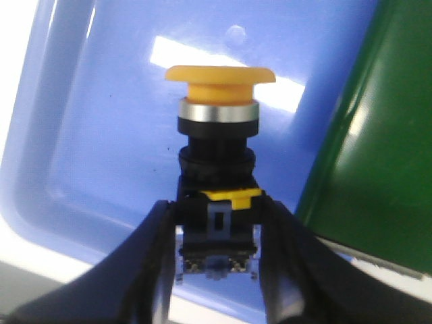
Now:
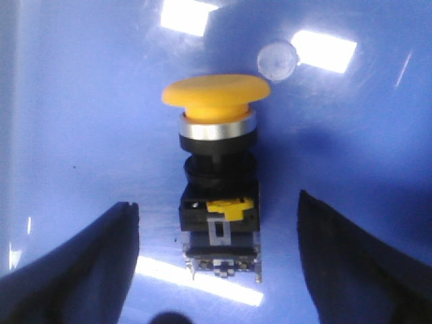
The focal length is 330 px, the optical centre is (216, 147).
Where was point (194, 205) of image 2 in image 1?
moved
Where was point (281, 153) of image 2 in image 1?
hidden
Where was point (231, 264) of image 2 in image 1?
moved
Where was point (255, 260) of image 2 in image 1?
moved
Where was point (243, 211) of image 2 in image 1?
moved
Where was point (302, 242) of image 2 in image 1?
on the gripper
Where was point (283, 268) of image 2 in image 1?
hidden
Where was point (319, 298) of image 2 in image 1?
on the gripper
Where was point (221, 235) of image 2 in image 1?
moved
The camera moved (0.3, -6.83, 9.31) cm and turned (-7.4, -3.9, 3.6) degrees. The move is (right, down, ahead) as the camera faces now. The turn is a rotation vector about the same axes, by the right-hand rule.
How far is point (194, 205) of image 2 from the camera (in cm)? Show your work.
Match in image 1: it moved, so can't triangulate
Depth by eye ≈ 11.9 cm
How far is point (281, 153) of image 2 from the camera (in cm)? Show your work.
Match in image 1: hidden, so can't triangulate
Depth by eye ≈ 14.5 cm
